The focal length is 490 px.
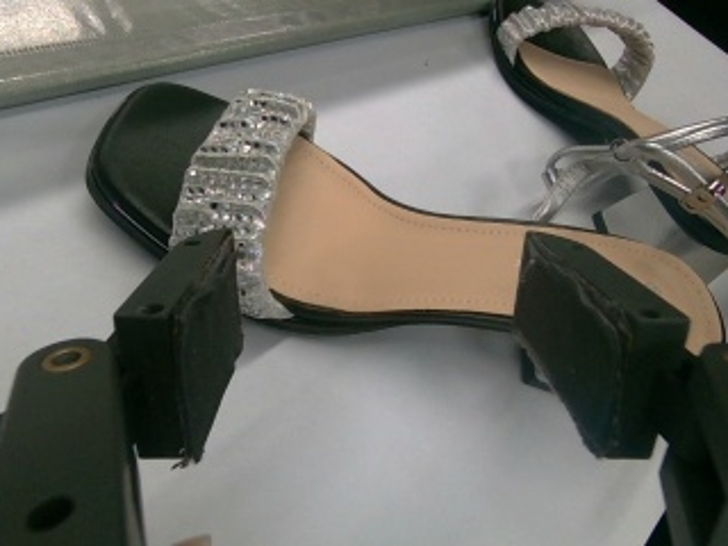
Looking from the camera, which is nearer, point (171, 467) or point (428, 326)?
point (171, 467)

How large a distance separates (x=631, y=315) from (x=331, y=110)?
0.210 metres

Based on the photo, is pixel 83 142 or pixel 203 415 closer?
pixel 203 415

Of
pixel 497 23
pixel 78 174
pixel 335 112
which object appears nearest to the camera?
pixel 78 174

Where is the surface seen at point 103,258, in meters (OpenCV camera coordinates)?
(-0.093, -0.005, 0.172)

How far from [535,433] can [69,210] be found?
19.8 cm

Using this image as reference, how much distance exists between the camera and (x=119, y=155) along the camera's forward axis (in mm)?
175

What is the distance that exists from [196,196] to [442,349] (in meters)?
0.112

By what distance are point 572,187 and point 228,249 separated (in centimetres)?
18.8

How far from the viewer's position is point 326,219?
187mm

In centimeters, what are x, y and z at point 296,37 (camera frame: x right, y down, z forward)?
(-3.7, -12.9, 26.8)

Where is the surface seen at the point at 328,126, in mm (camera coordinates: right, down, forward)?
(-18, -74, 247)

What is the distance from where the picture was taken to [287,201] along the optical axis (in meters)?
0.184

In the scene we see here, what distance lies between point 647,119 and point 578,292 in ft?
0.871

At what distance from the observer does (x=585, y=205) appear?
0.282 m

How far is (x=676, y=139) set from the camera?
0.689ft

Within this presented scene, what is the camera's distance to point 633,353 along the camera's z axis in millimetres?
74

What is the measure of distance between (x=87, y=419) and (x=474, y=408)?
15.8 centimetres

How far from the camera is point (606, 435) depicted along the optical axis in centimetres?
8.0

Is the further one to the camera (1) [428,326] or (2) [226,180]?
(1) [428,326]

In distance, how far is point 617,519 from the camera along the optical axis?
190 mm

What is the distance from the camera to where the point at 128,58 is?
8.63 inches

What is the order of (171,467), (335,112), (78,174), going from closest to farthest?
(171,467) → (78,174) → (335,112)
